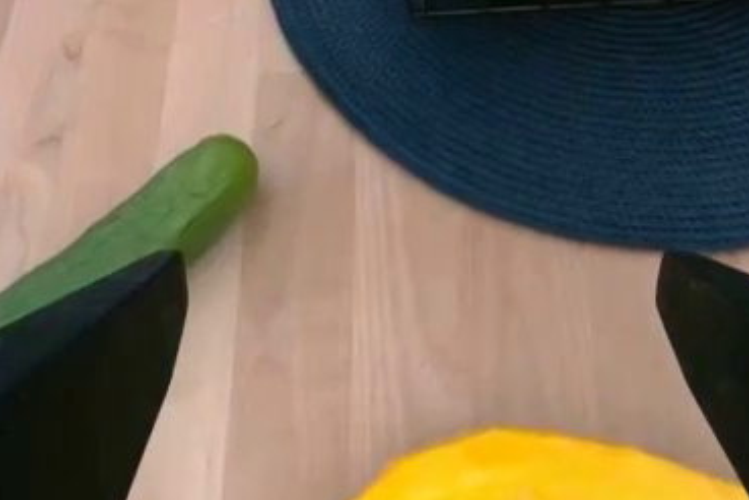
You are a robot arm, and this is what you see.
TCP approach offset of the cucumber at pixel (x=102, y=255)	12.8 centimetres
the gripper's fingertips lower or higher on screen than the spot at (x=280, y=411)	higher
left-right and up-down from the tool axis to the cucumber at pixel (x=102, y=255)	10.9 centimetres left / 5.9 centimetres down
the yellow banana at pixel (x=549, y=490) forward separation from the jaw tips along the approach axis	6.3 centimetres
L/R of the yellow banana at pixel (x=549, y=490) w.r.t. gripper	right
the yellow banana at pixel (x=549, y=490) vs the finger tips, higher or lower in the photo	lower
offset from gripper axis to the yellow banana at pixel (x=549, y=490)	4.9 centimetres right / 10.8 centimetres down
